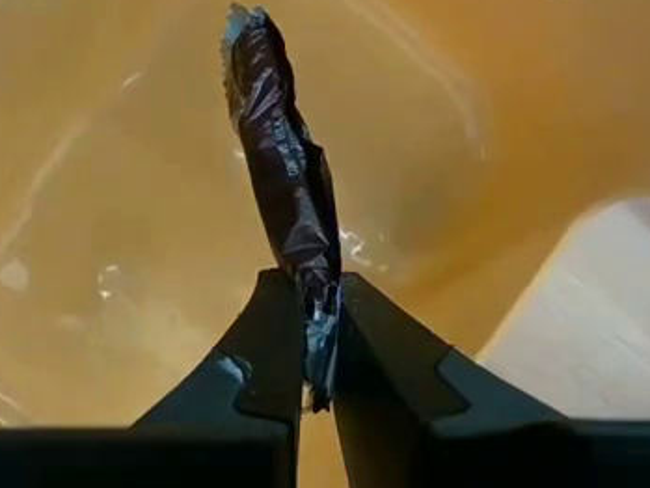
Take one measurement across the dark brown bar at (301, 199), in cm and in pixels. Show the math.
Physical size: about 1.4 cm
Endpoints: (259, 212), (332, 191)
Size in the image = sqrt((332 - 259)^2 + (212 - 191)^2) = 76 px
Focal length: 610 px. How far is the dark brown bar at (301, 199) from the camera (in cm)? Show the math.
Distance from the camera = focal length * physical size / size in the image = 610 * 1.4 / 76 = 11.2 cm
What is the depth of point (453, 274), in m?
0.185
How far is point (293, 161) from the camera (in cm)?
10.9
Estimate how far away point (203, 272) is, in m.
0.192
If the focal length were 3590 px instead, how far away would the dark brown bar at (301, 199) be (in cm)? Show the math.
Distance from the camera = focal length * physical size / size in the image = 3590 * 1.4 / 76 = 66.1 cm
